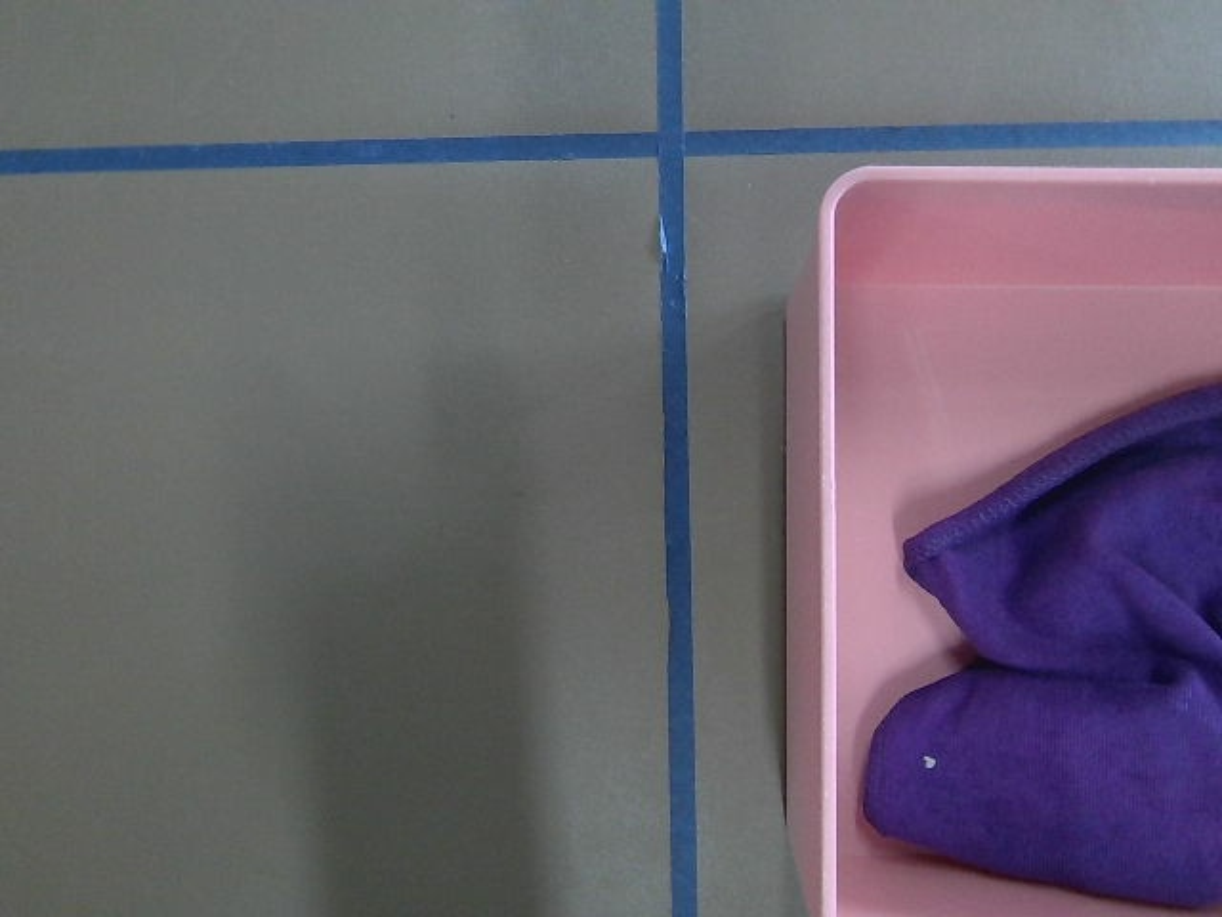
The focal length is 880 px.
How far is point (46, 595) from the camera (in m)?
0.349
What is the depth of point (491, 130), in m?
0.353
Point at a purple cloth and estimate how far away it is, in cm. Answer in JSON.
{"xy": [1058, 763], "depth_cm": 30.2}
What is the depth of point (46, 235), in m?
0.354
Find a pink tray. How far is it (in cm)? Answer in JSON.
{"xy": [982, 314], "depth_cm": 34.6}
